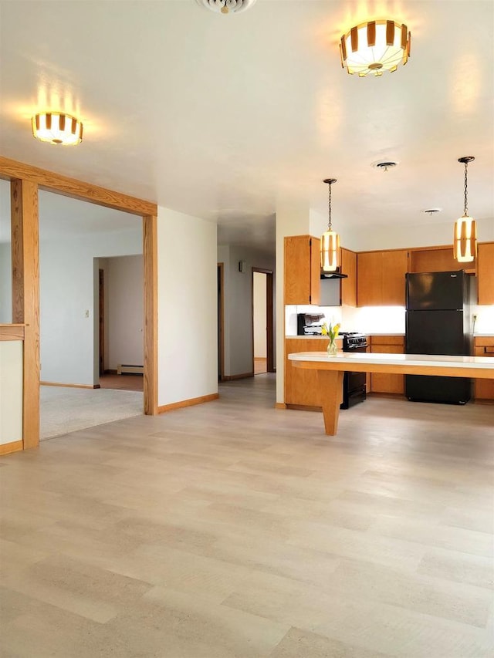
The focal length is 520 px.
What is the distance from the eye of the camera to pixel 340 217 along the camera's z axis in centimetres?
685

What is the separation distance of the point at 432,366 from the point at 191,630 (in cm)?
283

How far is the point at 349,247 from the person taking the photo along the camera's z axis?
7.59 m

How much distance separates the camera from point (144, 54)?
2631 mm

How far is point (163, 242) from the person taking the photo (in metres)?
6.32

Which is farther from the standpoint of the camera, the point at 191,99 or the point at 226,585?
the point at 191,99

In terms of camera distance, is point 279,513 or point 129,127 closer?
point 279,513

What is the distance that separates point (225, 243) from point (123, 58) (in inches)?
259

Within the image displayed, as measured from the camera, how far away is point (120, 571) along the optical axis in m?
2.31

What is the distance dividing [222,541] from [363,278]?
232 inches

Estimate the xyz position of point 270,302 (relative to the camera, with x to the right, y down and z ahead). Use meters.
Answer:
(0.50, -0.57, 10.90)

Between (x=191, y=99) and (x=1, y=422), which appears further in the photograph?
(x=1, y=422)

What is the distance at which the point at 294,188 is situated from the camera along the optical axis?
5.30 metres

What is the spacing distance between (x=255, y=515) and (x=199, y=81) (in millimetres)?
2492

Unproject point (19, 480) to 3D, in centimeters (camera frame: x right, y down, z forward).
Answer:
(-160, 107, 362)

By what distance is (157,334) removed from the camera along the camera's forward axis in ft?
20.4

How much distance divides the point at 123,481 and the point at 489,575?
234 cm

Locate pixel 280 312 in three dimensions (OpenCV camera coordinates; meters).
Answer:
(0.43, -0.22, 6.59)

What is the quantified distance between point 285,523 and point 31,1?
2805 mm

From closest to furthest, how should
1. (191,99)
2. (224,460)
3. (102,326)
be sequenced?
(191,99), (224,460), (102,326)

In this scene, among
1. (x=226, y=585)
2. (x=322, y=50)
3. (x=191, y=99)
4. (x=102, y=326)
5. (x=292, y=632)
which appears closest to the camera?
(x=292, y=632)

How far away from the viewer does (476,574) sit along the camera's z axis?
2283 millimetres

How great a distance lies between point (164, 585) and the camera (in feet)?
7.18
